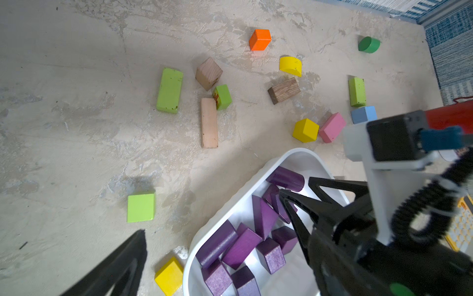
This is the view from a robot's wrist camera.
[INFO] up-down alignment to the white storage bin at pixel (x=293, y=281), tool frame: Down 19.1cm
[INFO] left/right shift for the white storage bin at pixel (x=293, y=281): Right 9.6cm
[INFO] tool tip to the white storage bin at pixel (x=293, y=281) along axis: 6.9cm
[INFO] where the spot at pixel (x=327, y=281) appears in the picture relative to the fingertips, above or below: Below
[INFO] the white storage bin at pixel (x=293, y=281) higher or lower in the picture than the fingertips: Lower
